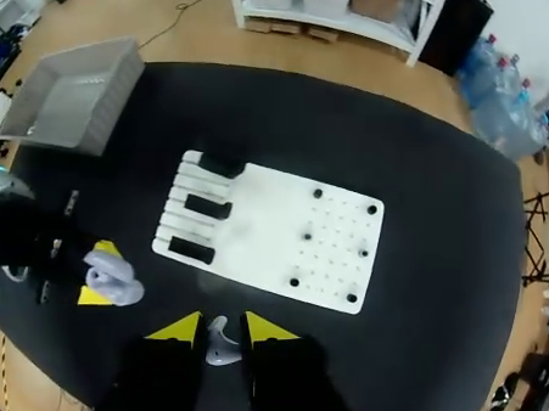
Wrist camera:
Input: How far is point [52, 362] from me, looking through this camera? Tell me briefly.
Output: From the lens, point [52, 362] is about 10.7 inches away.
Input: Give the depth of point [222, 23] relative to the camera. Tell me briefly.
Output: In this image, the depth of point [222, 23] is roughly 57.0 inches.
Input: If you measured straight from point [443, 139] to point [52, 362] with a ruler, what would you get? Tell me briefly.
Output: Point [52, 362] lies at a distance from point [443, 139] of about 32.5 inches.
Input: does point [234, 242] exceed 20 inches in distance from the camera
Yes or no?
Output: No.
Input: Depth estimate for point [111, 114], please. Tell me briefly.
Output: Looking through the camera, point [111, 114] is about 14.4 inches away.
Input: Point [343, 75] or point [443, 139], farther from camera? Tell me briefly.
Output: Measured from the camera, the farther of point [343, 75] and point [443, 139] is point [343, 75].
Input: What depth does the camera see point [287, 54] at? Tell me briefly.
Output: The distance from the camera to point [287, 54] is 53.4 inches.
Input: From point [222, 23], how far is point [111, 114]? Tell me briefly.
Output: The distance separating point [222, 23] and point [111, 114] is roughly 61.3 inches.
